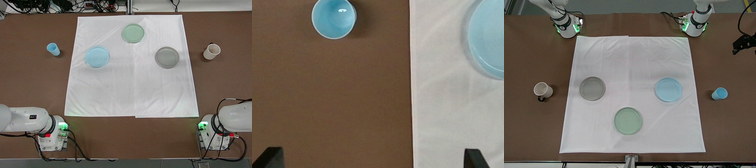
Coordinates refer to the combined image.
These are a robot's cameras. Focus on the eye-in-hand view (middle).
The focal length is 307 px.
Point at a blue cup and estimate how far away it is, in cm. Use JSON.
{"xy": [333, 16], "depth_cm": 60.5}
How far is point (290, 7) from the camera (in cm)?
61.6
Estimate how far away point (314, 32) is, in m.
0.623
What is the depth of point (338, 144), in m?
0.656
